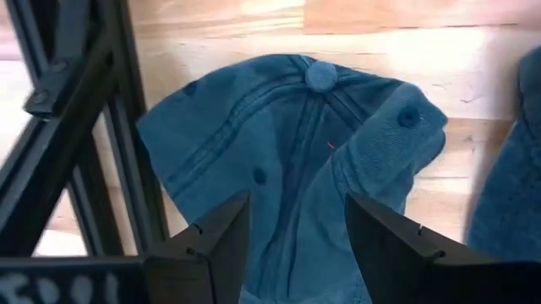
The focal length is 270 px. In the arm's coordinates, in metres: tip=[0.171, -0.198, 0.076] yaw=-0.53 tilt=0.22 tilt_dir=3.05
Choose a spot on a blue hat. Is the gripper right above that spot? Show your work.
Blue hat: at (301, 130)
Where the gripper would land: (311, 140)
Gap right in the image ≈ -0.007 m
Gap up in the image ≈ 0.005 m
Image right, in the arm's axes = (cos(yaw), sin(yaw)) = (cos(-0.53), sin(-0.53)) = (0.863, -0.506)
Image up, in the arm's axes = (-sin(yaw), cos(yaw)) = (0.506, 0.863)
Move = gap right × image right + gap up × image up = -0.007 × (0.863, -0.506) + 0.005 × (0.506, 0.863) = (-0.004, 0.008) m
Target = tip + move = (0.171, -0.198) + (-0.004, 0.008) = (0.167, -0.190) m
Length of the move = √((-0.004)² + 0.008²) = 0.009 m
Lined up (within 0.02 m)? 0.009 < 0.02, so yes
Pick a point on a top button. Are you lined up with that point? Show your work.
Top button: at (322, 75)
Where the gripper would land: (311, 140)
Gap right in the image ≈ 0.004 m
Gap up in the image ≈ 0.038 m
Image right, in the arm's axes = (cos(yaw), sin(yaw)) = (cos(-0.53), sin(-0.53)) = (0.863, -0.506)
Image up, in the arm's axes = (-sin(yaw), cos(yaw)) = (0.506, 0.863)
Move = gap right × image right + gap up × image up = 0.004 × (0.863, -0.506) + 0.038 × (0.506, 0.863) = (0.023, 0.031) m
Target = tip + move = (0.171, -0.198) + (0.023, 0.031) = (0.194, -0.167) m
Length of the move = √(0.023² + 0.031²) = 0.039 m
Lined up (within 0.02 m)? 0.039 ≥ 0.02, so no
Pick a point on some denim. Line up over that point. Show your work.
Denim: at (504, 233)
Where the gripper would land: (311, 140)
Gap right in the image ≈ 0.131 m
Gap up in the image ≈ -0.061 m
Image right, in the arm's axes = (cos(yaw), sin(yaw)) = (cos(-0.53), sin(-0.53)) = (0.863, -0.506)
Image up, in the arm's axes = (-sin(yaw), cos(yaw)) = (0.506, 0.863)
Move = gap right × image right + gap up × image up = 0.131 × (0.863, -0.506) + (-0.061) × (0.506, 0.863) = (0.082, -0.119) m
Target = tip + move = (0.171, -0.198) + (0.082, -0.119) = (0.253, -0.317) m
Length of the move = √(0.082² + (-0.119)²) = 0.145 m
Lined up before moving (within 0.02 m)? 0.145 ≥ 0.02, so no
